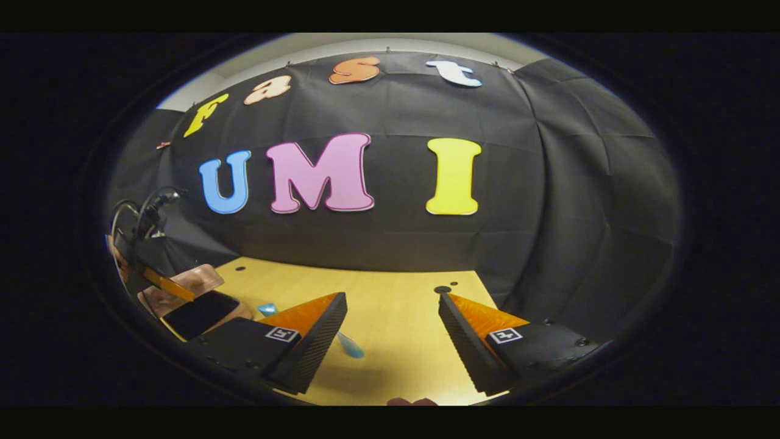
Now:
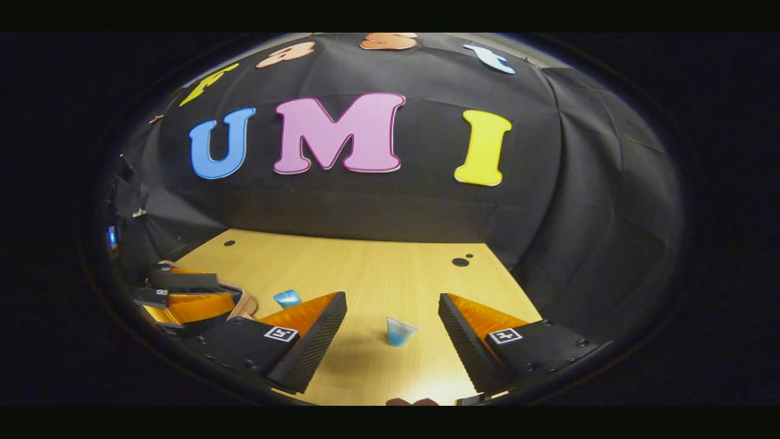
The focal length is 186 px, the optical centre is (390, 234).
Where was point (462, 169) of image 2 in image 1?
[434, 202]
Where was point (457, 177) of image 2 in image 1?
[429, 209]
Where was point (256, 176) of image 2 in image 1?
[259, 213]
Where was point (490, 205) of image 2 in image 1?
[470, 233]
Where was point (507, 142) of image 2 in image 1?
[479, 166]
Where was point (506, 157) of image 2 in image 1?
[479, 182]
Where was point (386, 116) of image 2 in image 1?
[355, 157]
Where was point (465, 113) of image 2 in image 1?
[430, 143]
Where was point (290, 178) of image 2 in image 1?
[285, 216]
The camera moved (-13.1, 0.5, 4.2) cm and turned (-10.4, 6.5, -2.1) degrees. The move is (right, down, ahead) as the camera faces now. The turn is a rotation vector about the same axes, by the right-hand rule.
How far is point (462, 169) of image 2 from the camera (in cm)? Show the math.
Match in image 1: (434, 202)
Lens distortion: too large to triangulate
Depth ≈ 48.1 cm
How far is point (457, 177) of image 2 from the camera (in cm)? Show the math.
Match in image 1: (429, 209)
Lens distortion: too large to triangulate
Depth ≈ 49.5 cm
